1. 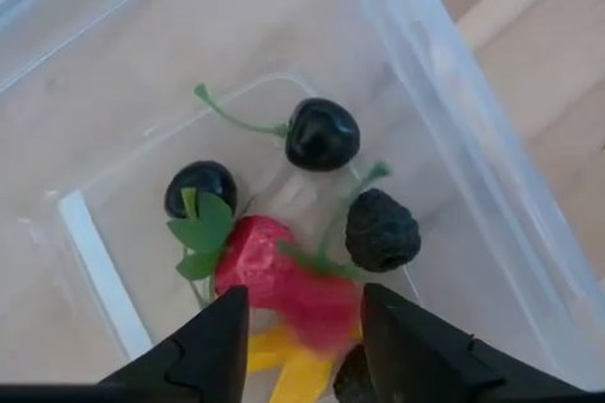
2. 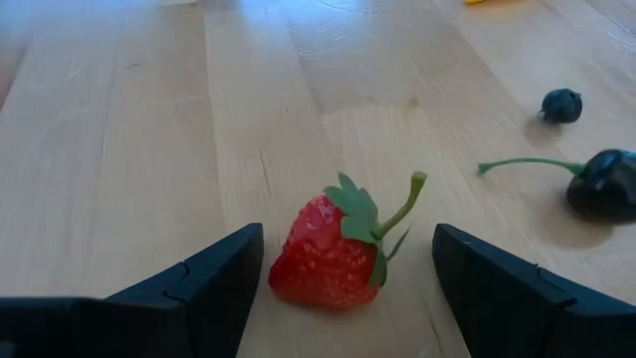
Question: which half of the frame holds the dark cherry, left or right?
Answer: Right

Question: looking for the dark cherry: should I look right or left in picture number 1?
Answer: Left

